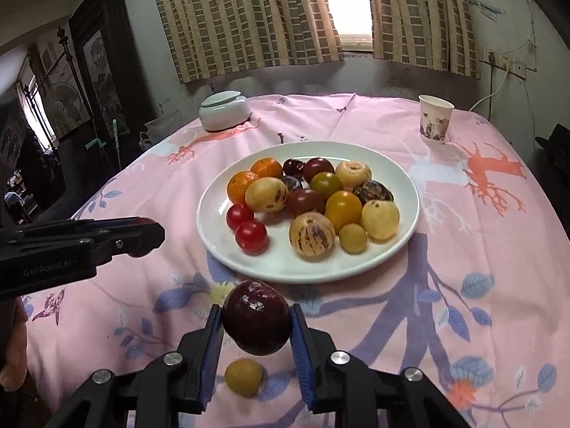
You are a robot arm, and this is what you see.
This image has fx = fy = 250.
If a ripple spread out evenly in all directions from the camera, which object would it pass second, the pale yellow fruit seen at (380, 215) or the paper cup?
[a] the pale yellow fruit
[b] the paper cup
[b] the paper cup
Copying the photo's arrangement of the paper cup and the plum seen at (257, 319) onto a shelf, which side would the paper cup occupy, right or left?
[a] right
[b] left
[a] right
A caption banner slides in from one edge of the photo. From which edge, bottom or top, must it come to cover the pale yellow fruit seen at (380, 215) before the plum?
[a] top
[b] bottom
[a] top
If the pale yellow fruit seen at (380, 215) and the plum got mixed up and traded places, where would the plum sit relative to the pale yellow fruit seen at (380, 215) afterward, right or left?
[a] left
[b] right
[b] right
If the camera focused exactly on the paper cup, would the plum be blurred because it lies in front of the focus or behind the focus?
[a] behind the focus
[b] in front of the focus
[b] in front of the focus
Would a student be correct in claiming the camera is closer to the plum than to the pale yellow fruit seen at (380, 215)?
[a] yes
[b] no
[a] yes
